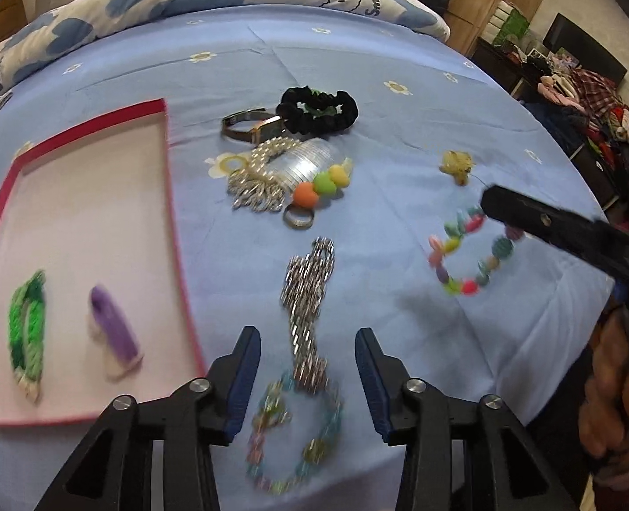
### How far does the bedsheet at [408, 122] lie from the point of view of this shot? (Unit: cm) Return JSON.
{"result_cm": 31.8}

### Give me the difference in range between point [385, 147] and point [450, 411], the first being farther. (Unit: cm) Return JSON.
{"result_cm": 21.0}

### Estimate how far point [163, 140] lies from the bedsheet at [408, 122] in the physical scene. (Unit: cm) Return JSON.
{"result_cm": 29.8}

